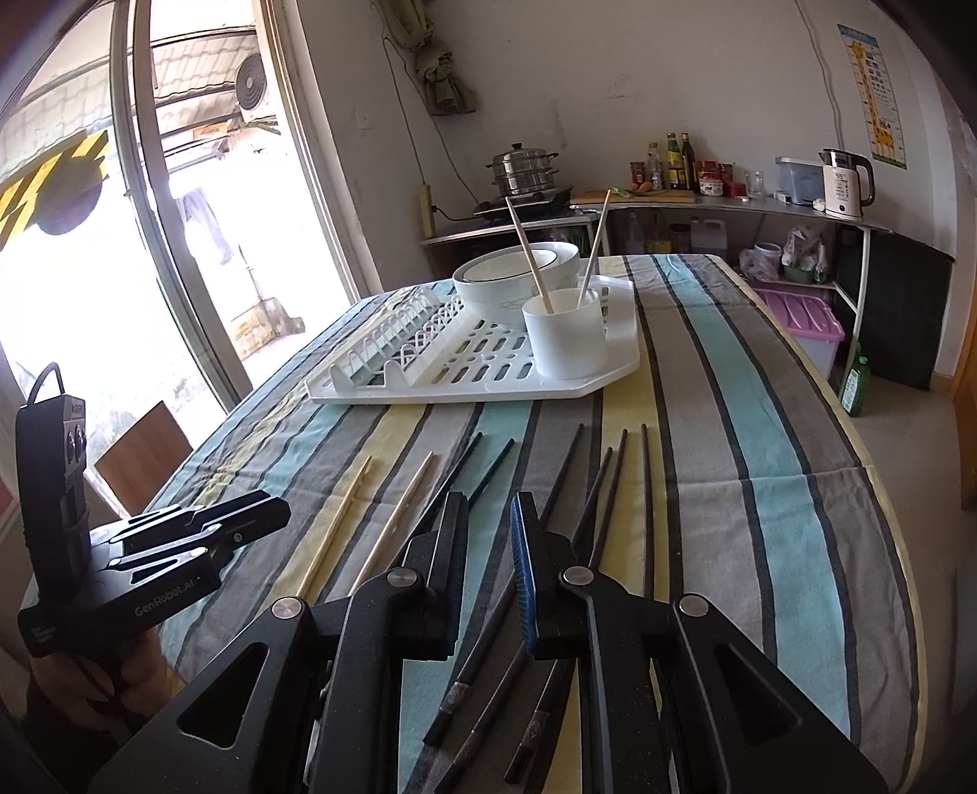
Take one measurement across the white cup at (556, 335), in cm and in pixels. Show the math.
Physical span ≈ 6.2 cm
Opposite edges: (530, 341), (603, 327)
Apparent span = √((603 - 530)² + (341 - 327)²) = 74 px
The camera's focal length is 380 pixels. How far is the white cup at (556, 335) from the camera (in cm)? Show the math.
Distance = focal length × physical span / apparent span = 380 × 6.2 / 74 = 31.8 cm
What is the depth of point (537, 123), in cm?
131.2
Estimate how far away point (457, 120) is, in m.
1.421
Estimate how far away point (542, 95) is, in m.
1.214
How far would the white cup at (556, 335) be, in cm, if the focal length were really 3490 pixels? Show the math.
Distance = focal length × physical span / apparent span = 3490 × 6.2 / 74 = 292.4 cm
